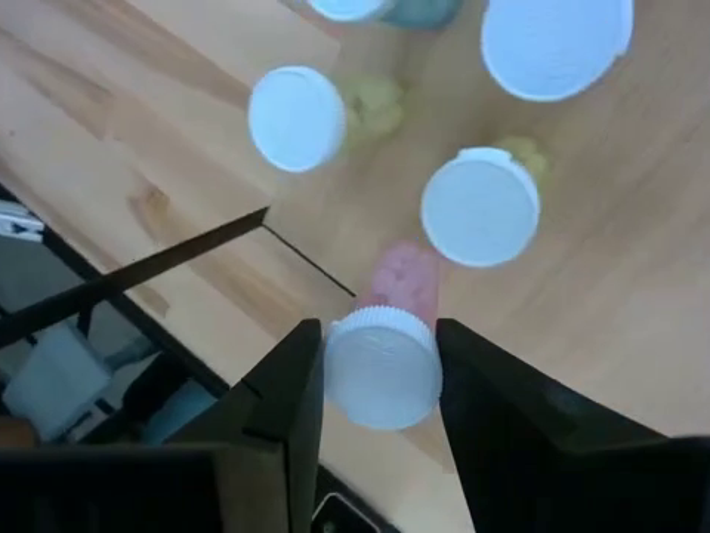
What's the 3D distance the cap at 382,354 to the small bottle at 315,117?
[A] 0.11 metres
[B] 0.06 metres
B
